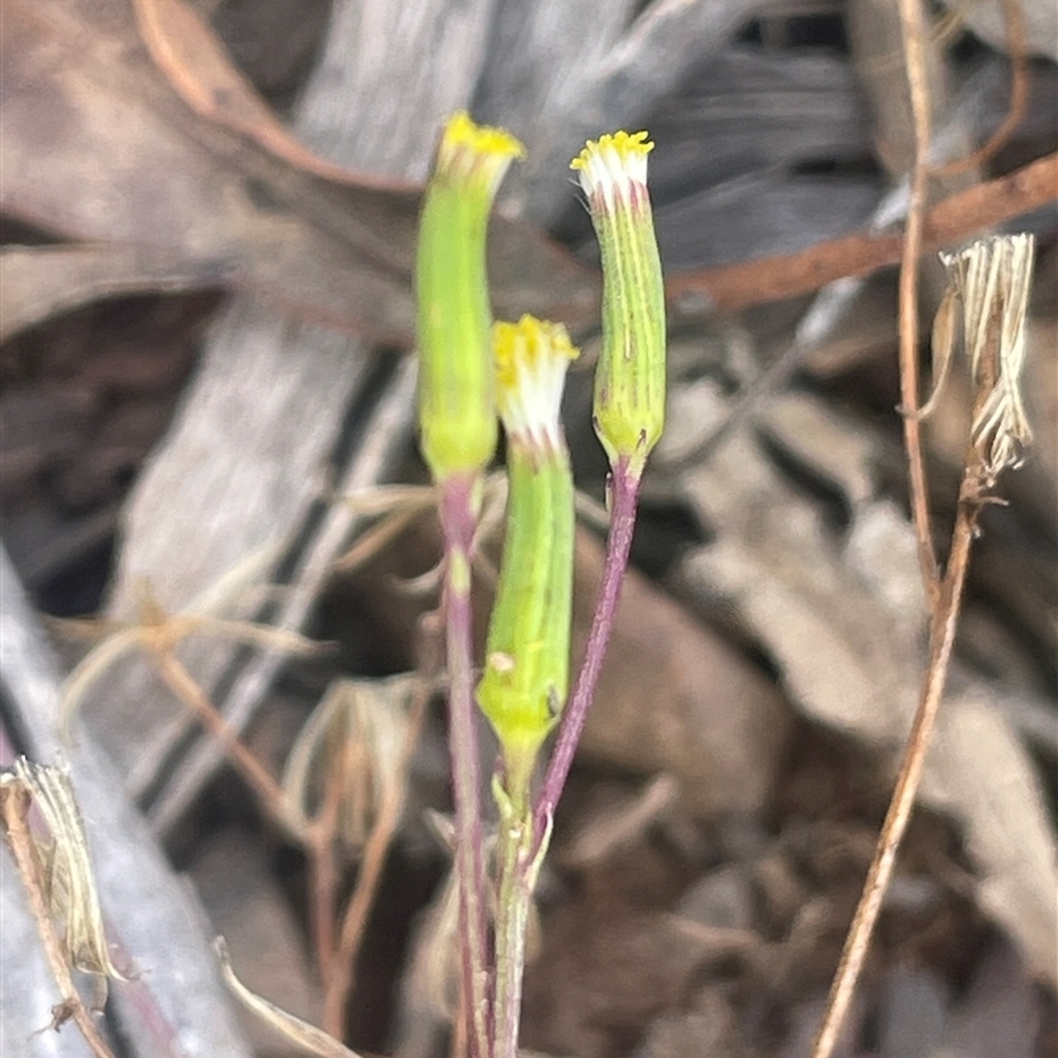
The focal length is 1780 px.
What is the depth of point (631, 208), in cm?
4.7
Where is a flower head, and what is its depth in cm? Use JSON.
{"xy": [458, 298], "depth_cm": 4.6}
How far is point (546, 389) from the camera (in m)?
0.046
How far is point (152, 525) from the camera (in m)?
0.069
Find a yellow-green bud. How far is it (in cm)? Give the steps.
Location: (529, 550)
Edges: (521, 792), (537, 320)
Size in pixels = √((537 - 521)² + (792 - 320)²) = 472 px
Actual size ≈ 1.2 cm
Distance = focal length · actual size / size in pixels = 1780 · 1.2 / 472 = 4.5 cm
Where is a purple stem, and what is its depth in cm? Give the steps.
Location: (594, 639)
Edges: (538, 837), (626, 459)
Size in pixels = √((626 - 538)² + (837 - 459)²) = 388 px
Actual size ≈ 1.0 cm
Distance = focal length · actual size / size in pixels = 1780 · 1.0 / 388 = 4.6 cm
